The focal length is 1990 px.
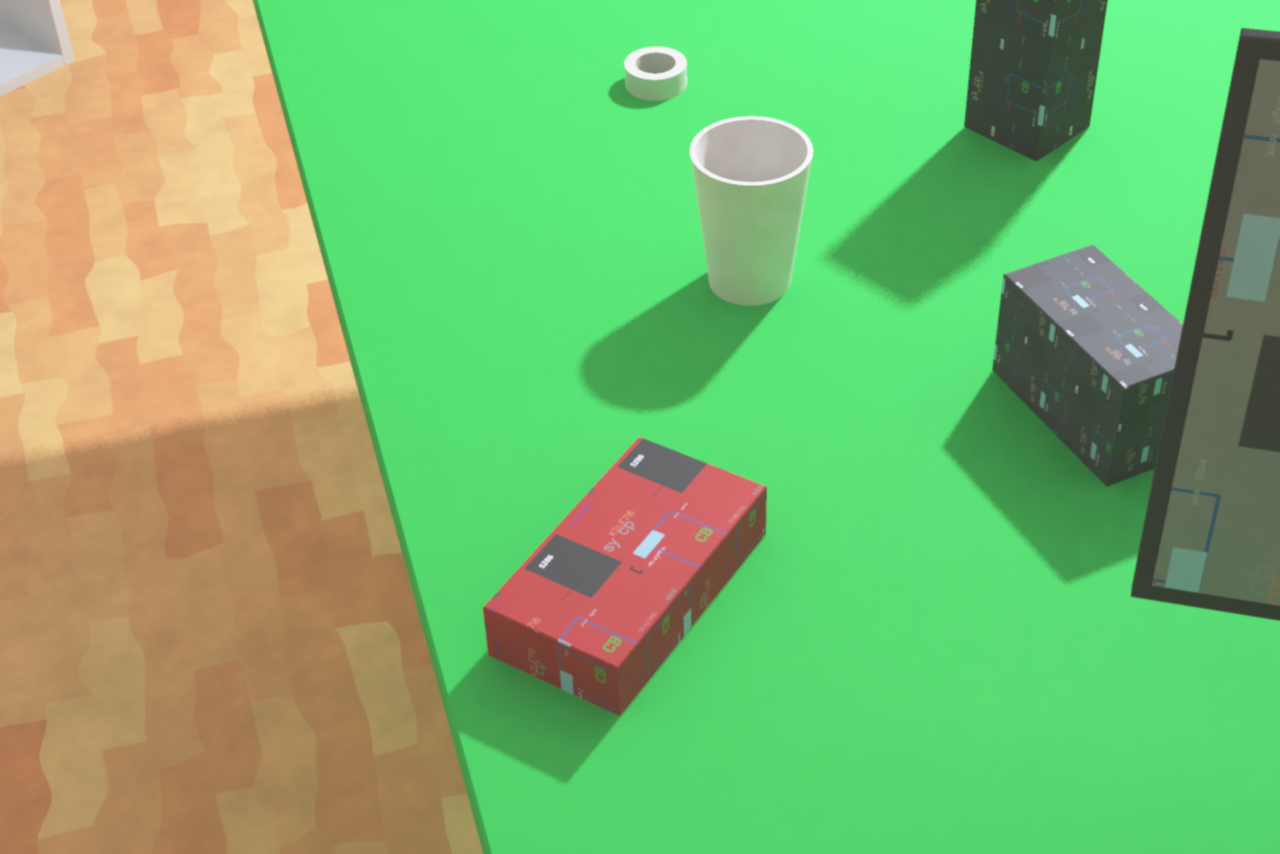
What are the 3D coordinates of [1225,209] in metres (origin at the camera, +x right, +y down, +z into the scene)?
(0.247, -0.092, 0.839)

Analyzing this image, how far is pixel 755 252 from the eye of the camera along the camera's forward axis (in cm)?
131.0

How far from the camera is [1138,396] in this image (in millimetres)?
1161

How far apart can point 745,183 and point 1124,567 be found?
13.33 inches

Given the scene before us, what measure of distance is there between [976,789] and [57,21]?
2.162 meters

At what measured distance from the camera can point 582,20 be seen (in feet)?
5.366

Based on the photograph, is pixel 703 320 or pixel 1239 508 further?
pixel 703 320

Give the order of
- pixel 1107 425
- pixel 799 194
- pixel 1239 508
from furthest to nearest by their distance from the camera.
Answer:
pixel 799 194 > pixel 1107 425 > pixel 1239 508

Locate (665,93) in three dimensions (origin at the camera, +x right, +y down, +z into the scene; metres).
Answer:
(0.020, -0.258, 1.538)

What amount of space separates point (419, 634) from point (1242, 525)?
1.178 metres

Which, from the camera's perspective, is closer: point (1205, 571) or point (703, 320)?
point (1205, 571)

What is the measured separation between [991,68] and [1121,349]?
35.0 centimetres

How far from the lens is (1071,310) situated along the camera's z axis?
120.6 centimetres

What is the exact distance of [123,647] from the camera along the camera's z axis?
199.6cm

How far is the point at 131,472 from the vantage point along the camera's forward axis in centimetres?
219.1

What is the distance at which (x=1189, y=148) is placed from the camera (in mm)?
1472

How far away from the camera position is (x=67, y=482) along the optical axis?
7.158 feet
